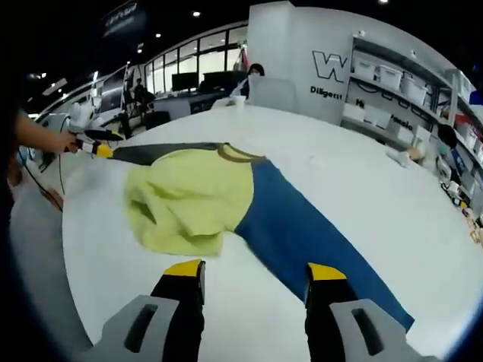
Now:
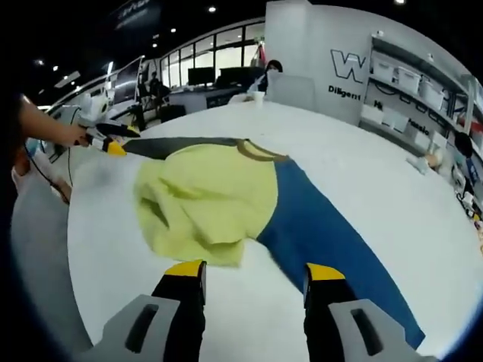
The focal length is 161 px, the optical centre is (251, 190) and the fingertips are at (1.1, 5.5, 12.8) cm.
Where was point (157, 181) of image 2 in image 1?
[145, 184]
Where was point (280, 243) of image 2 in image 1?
[256, 235]
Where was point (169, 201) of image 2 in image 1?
[156, 202]
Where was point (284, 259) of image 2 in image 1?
[261, 249]
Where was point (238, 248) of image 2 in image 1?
[217, 240]
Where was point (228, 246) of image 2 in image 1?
[208, 238]
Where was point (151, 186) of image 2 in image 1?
[140, 189]
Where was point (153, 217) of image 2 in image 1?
[142, 217]
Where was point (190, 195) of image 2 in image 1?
[174, 196]
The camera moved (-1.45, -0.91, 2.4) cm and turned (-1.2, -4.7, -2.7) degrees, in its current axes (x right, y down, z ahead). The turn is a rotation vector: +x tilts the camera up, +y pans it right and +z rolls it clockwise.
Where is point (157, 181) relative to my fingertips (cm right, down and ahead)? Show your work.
Same point in image 1: (145, 184)
Lens distortion: too large to triangulate
Depth by eye ≈ 21.0 cm
Right of the camera ≈ -13.8 cm
Down from the camera ≈ -1.3 cm
From the fingertips = (right, down, depth) - fingertips = (-13.8, -1.3, 21.0) - (1.1, 5.5, 12.8) = (-14.9, -6.8, 8.2) cm
If I closed now, would that point be between the fingertips? no
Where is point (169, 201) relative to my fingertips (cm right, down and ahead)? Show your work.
Same point in image 1: (156, 202)
Lens distortion: too large to triangulate
Depth by eye ≈ 19.1 cm
Right of the camera ≈ -10.7 cm
Down from the camera ≈ 1.5 cm
From the fingertips = (right, down, depth) - fingertips = (-10.7, 1.5, 19.1) - (1.1, 5.5, 12.8) = (-11.8, -4.0, 6.3) cm
If I closed now, would that point be between the fingertips? no
